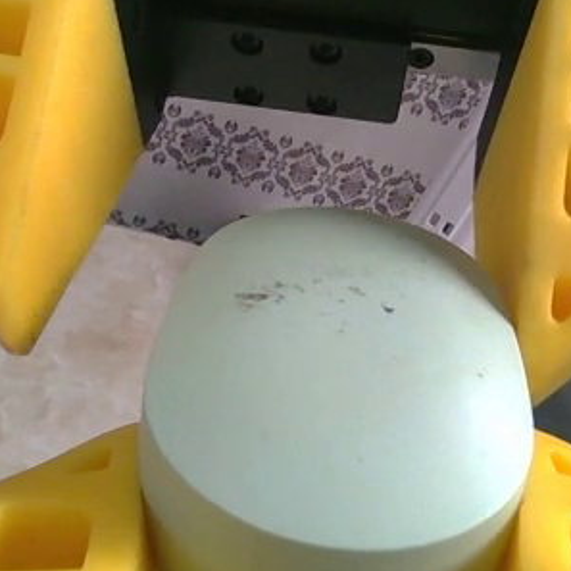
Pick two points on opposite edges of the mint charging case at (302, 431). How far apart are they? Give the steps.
Actual size ≈ 3.8 cm
Opposite edges: (139, 431), (533, 431)
Size in pixels = 533 − 139 = 394 px
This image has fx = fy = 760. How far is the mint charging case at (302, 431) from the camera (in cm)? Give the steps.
Depth = focal length × actual size ÷ size in pixels = 760 × 3.8 ÷ 394 = 7.3 cm
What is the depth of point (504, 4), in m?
0.140
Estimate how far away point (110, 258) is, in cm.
67.7
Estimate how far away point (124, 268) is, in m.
0.673
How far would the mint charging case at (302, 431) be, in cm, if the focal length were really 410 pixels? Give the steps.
Depth = focal length × actual size ÷ size in pixels = 410 × 3.8 ÷ 394 = 4.0 cm
